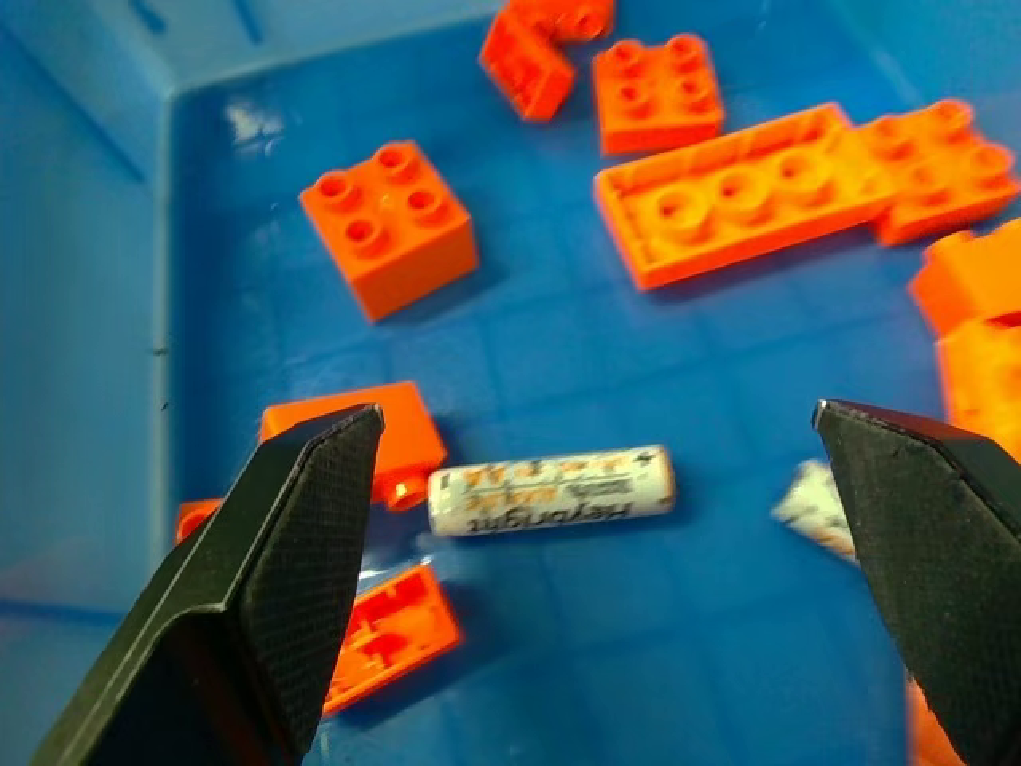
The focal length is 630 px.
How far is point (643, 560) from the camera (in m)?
0.135
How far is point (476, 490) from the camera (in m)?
0.131
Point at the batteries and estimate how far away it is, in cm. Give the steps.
Position in the image: (552, 490)
Edge pixels: (429, 505), (675, 479)
Size in pixels = √((675 - 429)² + (505 - 479)²) = 247 px
Actual size ≈ 5.1 cm
Depth = focal length × actual size / size in pixels = 630 × 5.1 / 247 = 13.0 cm
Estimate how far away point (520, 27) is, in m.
0.187
